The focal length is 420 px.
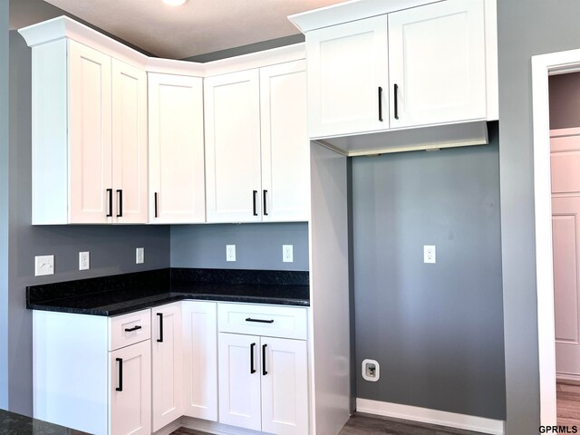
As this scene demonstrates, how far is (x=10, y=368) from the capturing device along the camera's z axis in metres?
2.21

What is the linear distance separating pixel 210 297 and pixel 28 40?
1775mm

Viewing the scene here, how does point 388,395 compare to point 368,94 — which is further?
point 388,395

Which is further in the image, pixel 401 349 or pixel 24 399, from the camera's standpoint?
pixel 401 349

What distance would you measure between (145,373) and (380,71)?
2.07 meters

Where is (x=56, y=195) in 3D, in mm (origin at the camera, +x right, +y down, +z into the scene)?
(-1267, -121, 2260)

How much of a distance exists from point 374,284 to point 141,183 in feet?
5.56

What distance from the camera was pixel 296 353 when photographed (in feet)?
7.68

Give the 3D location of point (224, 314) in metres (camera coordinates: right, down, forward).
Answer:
(-0.40, 0.59, 2.52)

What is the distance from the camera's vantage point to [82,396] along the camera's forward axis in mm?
2207

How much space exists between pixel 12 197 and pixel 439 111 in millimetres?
2256

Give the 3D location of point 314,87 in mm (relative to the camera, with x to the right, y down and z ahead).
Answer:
(134, -697, 2230)

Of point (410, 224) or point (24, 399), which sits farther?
point (410, 224)

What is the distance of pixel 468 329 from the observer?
2.61 m

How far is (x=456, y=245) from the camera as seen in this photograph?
8.70ft

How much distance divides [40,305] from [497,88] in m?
2.57

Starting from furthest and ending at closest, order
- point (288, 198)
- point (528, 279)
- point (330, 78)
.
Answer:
point (288, 198) > point (330, 78) > point (528, 279)

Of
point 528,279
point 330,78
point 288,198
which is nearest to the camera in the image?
point 528,279

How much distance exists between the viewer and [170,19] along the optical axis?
2713mm

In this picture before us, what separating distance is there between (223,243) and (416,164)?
153cm

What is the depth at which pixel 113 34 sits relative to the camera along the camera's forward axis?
9.61 feet

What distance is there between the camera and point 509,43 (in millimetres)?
1871

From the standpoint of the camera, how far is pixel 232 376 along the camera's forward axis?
2.50 m
